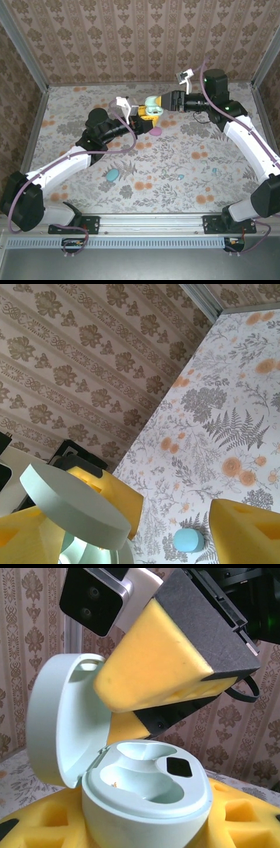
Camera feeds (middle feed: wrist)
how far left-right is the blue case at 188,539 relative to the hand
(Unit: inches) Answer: right: 4.0 in
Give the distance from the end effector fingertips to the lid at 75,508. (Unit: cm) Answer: 3.2 cm
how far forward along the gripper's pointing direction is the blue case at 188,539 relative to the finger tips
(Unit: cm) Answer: 22.2 cm
